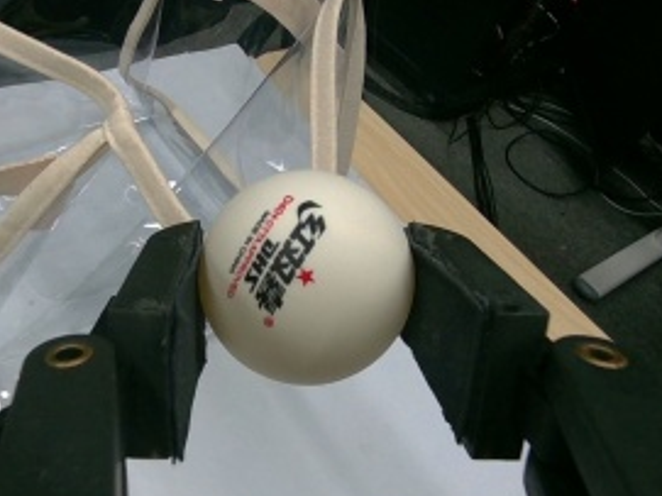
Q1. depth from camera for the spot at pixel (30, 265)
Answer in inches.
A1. 12.4 inches

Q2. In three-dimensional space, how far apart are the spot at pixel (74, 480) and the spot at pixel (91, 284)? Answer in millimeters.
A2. 300 millimeters

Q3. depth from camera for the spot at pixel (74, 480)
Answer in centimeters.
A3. 4.7 centimeters

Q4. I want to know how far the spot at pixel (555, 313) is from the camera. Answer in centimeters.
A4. 44.2 centimeters

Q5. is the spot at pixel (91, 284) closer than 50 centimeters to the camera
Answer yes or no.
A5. yes

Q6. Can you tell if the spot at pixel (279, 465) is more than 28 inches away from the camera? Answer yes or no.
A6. no

